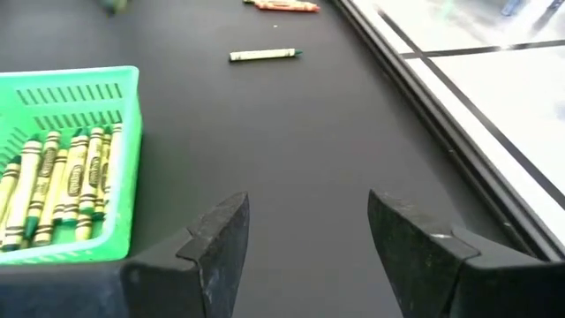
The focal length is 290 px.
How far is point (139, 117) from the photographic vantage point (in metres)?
0.240

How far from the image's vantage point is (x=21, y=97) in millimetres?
221

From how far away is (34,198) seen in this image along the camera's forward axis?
0.653 ft

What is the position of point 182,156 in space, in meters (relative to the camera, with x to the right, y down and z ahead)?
(-0.088, -0.001, 0.253)

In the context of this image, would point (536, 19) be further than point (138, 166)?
Yes

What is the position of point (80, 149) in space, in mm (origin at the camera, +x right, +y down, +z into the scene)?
(-164, -7, 233)

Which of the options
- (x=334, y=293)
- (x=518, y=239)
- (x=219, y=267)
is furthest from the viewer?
(x=518, y=239)

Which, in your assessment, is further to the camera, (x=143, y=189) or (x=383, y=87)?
(x=383, y=87)

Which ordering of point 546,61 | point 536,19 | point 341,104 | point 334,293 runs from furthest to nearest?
1. point 536,19
2. point 546,61
3. point 341,104
4. point 334,293

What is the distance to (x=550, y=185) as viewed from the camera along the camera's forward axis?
49.70 inches

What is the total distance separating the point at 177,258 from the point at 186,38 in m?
0.370

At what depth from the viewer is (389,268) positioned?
0.292ft

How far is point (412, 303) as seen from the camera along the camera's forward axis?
77 millimetres

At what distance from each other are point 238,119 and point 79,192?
0.145m

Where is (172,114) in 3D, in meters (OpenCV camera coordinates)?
(-0.108, -0.043, 0.284)

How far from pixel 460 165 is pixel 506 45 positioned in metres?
2.487

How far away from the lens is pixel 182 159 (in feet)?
0.823

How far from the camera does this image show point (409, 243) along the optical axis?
0.254 feet

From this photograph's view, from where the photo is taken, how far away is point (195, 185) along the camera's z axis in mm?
236

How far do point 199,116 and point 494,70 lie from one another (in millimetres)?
2243

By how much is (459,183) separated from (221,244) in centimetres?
25.1

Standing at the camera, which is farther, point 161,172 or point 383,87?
point 383,87

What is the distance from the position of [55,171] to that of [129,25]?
0.821ft
